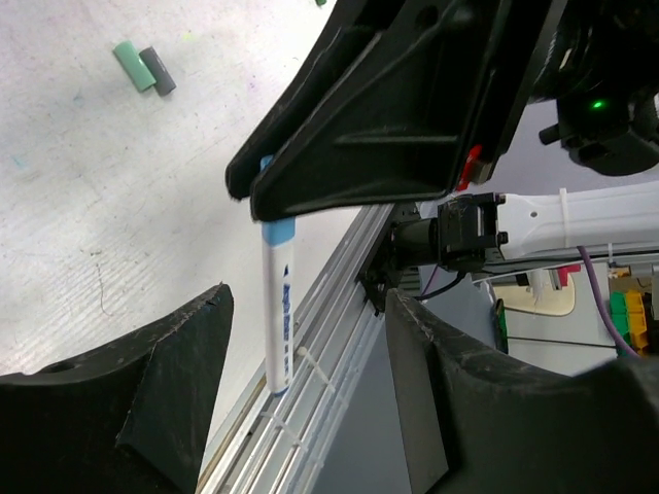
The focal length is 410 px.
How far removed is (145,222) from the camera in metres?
0.273

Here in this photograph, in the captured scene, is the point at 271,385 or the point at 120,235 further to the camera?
the point at 120,235

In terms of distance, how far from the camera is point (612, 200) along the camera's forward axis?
15.53 inches

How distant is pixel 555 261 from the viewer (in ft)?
2.467

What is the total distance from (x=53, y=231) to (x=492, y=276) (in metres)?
0.779

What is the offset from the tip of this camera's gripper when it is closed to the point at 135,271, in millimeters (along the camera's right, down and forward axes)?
(-117, -3, 114)

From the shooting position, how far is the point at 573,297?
6.359ft

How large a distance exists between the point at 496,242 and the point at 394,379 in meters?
0.351

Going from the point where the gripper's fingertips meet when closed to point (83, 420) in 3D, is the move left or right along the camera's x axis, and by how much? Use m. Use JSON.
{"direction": "left", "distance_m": 0.030}

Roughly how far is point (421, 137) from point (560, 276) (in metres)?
1.509

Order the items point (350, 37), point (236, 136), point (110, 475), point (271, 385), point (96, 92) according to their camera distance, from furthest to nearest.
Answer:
1. point (236, 136)
2. point (96, 92)
3. point (271, 385)
4. point (350, 37)
5. point (110, 475)

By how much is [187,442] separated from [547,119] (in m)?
0.726

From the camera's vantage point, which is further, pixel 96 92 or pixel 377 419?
pixel 377 419

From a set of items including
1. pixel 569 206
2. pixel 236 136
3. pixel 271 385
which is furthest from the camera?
pixel 569 206

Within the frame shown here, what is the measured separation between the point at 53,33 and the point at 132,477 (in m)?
0.268

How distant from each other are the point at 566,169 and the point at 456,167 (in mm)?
650

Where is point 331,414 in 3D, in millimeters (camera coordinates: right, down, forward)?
(9, 167, 413)

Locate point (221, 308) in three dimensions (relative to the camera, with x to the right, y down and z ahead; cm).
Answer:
(-3.4, 1.9, 13.6)

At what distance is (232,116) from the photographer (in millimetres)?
349

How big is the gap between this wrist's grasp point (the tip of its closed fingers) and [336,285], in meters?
0.300

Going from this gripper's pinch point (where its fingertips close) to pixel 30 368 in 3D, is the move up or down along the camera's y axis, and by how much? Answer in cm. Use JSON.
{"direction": "down", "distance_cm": 4.6}

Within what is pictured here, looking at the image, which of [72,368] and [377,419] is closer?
[72,368]

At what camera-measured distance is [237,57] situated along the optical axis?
1.191ft

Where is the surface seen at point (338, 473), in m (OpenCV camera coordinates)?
(0.017, 0.229, 0.412)

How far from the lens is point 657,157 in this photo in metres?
0.217

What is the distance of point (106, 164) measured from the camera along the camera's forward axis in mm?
256

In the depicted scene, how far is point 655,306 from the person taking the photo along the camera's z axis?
218.8cm
